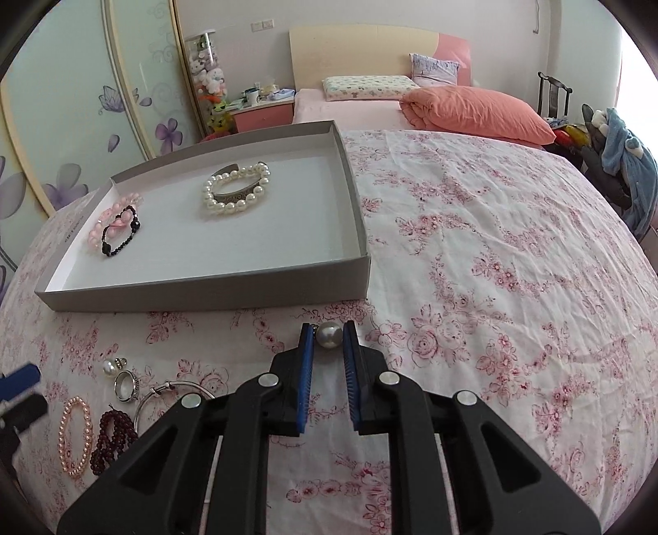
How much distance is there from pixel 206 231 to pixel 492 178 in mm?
286

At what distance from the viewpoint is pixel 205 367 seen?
12.0 cm

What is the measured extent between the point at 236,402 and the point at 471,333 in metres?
0.12

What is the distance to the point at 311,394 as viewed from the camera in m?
0.11

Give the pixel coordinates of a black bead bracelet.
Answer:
[122,233]

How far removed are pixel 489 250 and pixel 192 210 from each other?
255 millimetres

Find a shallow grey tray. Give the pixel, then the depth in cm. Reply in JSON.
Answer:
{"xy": [206, 289], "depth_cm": 12.1}

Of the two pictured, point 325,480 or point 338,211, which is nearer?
point 325,480

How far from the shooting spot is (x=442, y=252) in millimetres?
160

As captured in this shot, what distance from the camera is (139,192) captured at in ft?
0.84

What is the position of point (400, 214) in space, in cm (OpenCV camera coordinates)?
(5.5, -4.0, 18.7)

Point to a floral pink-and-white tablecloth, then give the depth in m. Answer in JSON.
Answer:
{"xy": [493, 255], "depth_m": 0.154}

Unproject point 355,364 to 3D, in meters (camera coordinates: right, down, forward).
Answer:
(0.010, 0.036, 0.088)

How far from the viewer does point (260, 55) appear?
1.42 meters

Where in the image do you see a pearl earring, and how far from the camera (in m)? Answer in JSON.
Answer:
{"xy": [329, 334], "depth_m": 0.118}

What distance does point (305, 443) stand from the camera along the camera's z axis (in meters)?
0.10

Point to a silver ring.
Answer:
[125,384]

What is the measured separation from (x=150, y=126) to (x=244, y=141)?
1538 millimetres

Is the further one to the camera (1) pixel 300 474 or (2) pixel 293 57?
(2) pixel 293 57

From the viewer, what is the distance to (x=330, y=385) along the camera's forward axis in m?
0.11

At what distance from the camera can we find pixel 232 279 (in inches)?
4.58

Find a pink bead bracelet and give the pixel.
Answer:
(98, 228)

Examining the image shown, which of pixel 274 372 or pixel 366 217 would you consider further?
pixel 366 217
